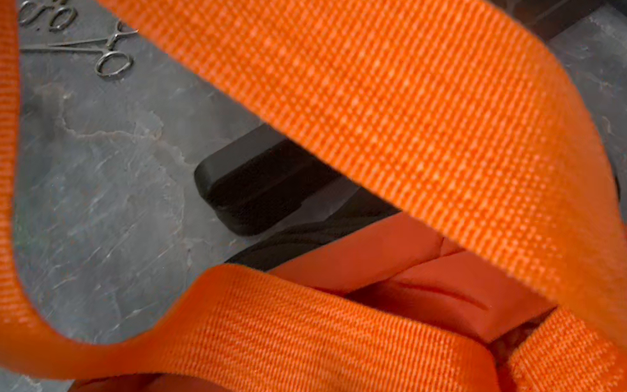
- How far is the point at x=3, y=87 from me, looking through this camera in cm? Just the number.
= 10.3
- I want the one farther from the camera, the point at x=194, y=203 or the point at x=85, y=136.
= point at x=85, y=136
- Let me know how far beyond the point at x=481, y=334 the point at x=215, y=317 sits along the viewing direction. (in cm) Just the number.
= 3.1
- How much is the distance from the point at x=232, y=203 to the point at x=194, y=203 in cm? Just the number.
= 6.2
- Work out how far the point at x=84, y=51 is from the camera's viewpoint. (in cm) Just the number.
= 40.7
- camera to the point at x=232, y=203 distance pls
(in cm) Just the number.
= 24.6
